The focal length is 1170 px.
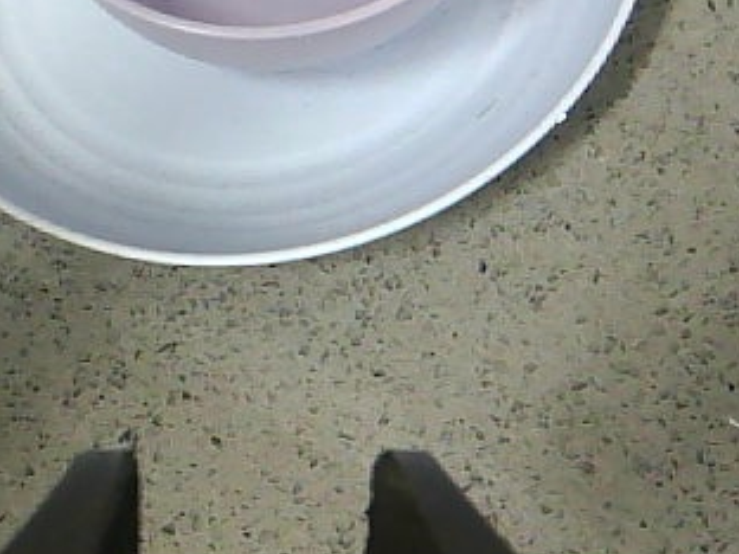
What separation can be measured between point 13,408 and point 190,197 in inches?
2.76

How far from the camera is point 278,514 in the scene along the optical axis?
10.94 inches

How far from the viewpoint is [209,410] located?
287mm

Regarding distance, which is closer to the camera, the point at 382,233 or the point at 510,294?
the point at 382,233

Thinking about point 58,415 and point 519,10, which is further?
point 519,10

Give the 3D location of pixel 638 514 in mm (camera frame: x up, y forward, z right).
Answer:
(-54, 276, 61)

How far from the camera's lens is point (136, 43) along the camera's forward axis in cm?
31.8

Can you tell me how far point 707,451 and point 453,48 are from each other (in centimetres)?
11.9

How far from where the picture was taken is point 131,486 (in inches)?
4.18

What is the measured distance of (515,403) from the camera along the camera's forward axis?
0.285 m

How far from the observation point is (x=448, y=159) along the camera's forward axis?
11.49 inches

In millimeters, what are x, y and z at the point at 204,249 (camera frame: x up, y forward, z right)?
(6, 280, -40)

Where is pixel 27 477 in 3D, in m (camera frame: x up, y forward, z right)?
(-0.050, 0.284, -0.084)

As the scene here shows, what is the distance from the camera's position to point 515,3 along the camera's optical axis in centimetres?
31.2

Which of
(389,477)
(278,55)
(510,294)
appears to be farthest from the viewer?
(510,294)

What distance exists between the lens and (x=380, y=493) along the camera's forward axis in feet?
0.367

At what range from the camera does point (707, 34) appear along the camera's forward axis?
0.317 m

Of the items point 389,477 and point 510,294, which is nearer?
point 389,477

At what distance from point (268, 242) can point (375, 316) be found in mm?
34

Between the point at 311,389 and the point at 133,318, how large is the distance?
1.97 inches

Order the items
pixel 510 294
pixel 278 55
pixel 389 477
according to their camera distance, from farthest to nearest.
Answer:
pixel 510 294
pixel 278 55
pixel 389 477

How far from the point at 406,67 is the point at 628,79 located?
0.058 meters
